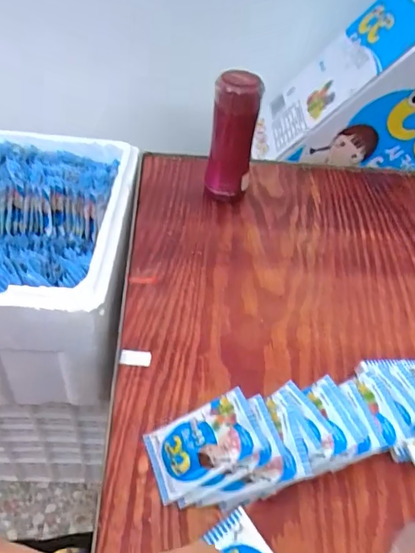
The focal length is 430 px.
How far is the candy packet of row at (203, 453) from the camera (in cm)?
39.3
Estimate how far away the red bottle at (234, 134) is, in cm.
65.6
